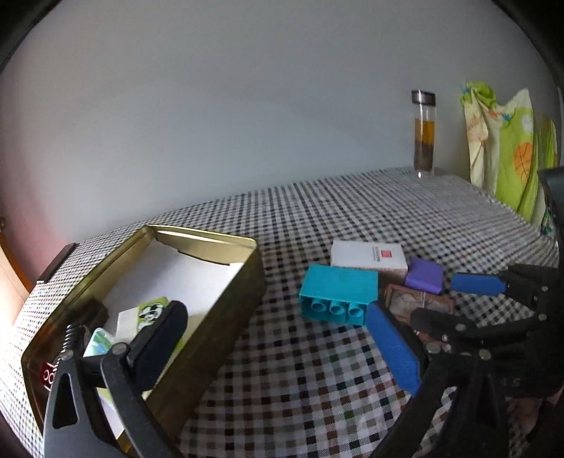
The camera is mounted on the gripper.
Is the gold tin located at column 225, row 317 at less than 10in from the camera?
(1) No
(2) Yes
(2)

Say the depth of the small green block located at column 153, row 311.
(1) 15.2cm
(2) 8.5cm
(1)

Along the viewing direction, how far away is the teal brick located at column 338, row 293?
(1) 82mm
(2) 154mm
(2)

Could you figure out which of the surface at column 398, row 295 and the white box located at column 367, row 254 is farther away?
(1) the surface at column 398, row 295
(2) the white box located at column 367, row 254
(2)

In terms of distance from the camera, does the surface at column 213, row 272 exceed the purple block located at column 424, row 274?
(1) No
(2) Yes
(2)

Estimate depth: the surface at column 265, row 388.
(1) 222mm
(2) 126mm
(2)

